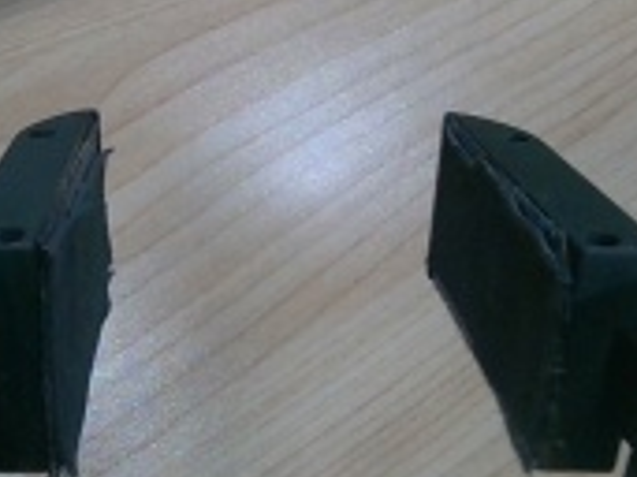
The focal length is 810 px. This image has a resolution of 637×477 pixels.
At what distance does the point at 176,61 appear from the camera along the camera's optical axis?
0.187 metres

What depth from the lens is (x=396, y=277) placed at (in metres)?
0.181

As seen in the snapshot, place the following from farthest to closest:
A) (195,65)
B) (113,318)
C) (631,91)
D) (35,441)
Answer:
(631,91), (195,65), (113,318), (35,441)

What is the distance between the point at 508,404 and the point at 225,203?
0.302 feet

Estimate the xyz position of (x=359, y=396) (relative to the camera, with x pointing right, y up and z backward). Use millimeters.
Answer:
(8, -31, -165)

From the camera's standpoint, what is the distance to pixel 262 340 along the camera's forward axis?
0.163m

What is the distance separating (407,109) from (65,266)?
0.447 ft

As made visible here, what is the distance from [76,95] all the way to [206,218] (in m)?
0.041

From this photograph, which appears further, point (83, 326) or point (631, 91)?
point (631, 91)

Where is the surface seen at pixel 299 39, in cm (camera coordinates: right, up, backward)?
(-0.5, 5.1, -20.3)

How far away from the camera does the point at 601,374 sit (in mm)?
87

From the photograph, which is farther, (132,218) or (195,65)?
(195,65)

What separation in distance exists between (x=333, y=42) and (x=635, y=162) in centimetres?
8.6

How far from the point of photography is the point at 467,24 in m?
0.227

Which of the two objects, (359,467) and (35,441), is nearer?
(35,441)

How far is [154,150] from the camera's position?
0.571 ft

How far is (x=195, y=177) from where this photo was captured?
0.573 ft

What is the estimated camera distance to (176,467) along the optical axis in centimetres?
14.6

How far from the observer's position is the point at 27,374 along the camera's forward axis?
78mm

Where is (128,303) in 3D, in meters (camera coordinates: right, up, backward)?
(-0.037, -0.013, -0.156)

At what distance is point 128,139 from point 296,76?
0.047m

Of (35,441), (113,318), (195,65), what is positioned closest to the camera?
(35,441)

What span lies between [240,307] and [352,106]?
0.063 metres
